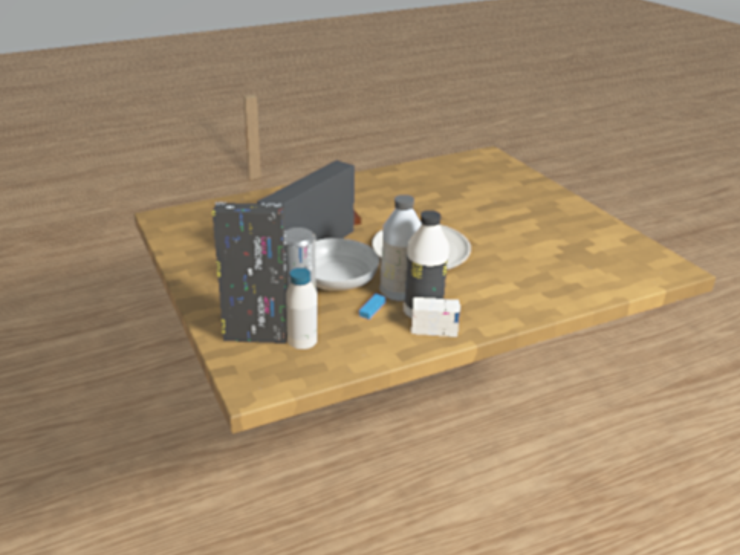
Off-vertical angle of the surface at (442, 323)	0 deg
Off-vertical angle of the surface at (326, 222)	0 deg
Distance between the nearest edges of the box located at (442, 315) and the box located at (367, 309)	60 millimetres
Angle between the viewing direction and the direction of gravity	58 deg
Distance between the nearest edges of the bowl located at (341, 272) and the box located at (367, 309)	25 millimetres
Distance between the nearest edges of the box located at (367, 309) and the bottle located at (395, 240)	17 millimetres
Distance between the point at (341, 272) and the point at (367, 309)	120 millimetres
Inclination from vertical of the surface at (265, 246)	0 deg
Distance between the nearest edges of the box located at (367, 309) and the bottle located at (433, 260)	32 millimetres
